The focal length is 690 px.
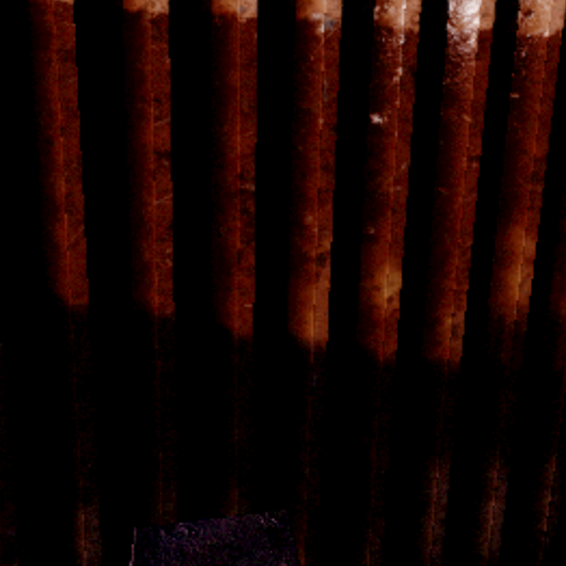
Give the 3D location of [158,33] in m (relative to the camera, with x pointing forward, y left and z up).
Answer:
(3.98, 0.69, 1.45)

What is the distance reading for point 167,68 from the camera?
4.06 meters

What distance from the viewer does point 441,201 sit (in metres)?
4.66

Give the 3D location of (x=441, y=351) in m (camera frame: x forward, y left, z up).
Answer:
(5.02, -1.19, -0.47)

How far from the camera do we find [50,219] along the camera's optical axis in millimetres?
4405

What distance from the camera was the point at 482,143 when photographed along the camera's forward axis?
4.44 m

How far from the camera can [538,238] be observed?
4768mm

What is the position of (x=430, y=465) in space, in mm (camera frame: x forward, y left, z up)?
(5372, -1169, -1367)

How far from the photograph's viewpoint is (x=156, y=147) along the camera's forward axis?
13.8 ft

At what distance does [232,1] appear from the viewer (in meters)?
3.99

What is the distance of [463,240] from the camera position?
15.3ft

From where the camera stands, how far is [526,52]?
4.32 m
